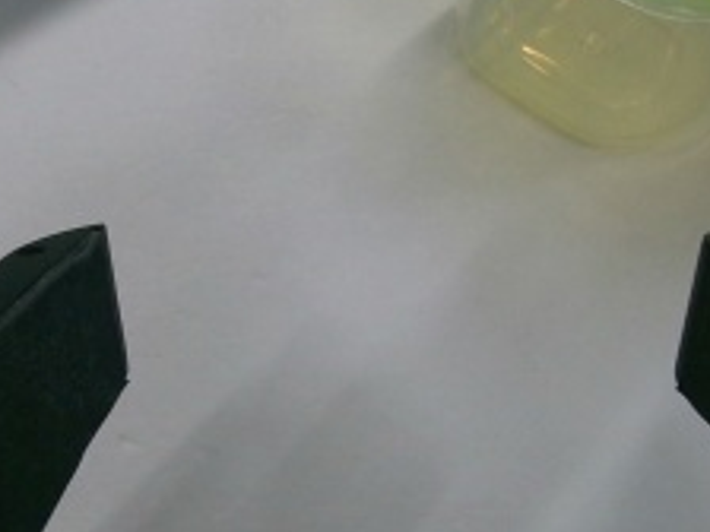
Query: Where along the depth axis is point (442, 134), counting from the camera (inches)?
Result: Maybe 7 inches.
Query: Where along the depth axis is point (511, 239), counting from the camera (inches)?
Result: Maybe 6 inches.
Query: Where along the depth axis is point (492, 77), counting from the camera (inches)?
Result: Maybe 7 inches.
Query: Where along the depth axis is point (302, 451), counting from the camera (inches)?
Result: Maybe 5 inches.
